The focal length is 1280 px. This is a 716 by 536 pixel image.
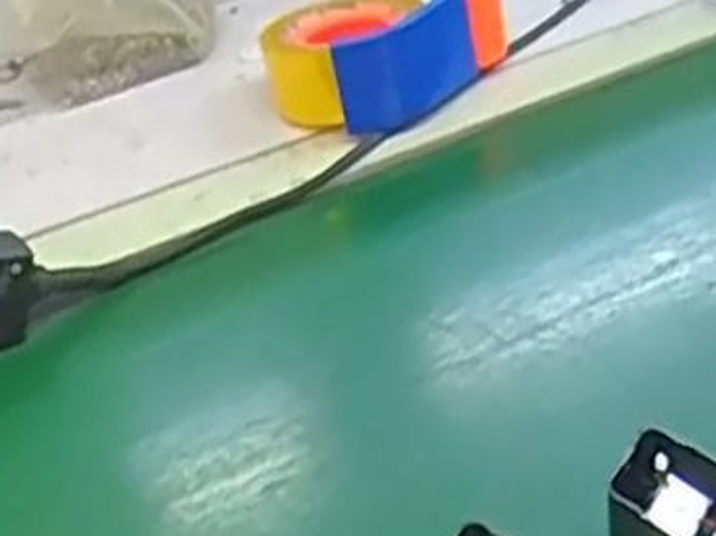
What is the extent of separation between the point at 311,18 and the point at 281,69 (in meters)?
0.050

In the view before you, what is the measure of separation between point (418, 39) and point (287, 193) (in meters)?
0.143

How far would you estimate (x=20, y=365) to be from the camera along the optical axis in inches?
26.64

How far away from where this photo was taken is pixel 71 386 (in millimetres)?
693

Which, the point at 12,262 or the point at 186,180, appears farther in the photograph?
the point at 186,180

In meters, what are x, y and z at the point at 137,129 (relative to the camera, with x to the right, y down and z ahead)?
(-0.141, -0.089, 0.824)

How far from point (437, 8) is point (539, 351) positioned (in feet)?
0.840

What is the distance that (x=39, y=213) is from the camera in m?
0.702

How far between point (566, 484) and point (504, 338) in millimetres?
85

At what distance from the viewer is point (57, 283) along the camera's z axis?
666 mm

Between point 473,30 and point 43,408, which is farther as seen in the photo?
point 473,30

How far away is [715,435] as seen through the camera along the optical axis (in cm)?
61.8

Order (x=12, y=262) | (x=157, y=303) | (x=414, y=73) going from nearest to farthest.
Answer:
(x=12, y=262) < (x=157, y=303) < (x=414, y=73)

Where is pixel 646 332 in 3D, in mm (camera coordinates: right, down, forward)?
(143, 32, 635)

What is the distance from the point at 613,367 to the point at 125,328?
26.3cm

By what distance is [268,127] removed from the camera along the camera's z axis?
818mm

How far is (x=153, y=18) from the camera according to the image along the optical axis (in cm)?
88.4

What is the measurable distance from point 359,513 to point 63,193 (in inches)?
9.57

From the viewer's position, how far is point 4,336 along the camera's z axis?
0.645 meters

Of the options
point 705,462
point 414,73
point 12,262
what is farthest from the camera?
point 414,73

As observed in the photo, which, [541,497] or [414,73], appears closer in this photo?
[541,497]

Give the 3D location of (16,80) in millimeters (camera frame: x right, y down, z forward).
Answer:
(-238, -131, 896)

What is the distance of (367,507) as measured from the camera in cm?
70.4
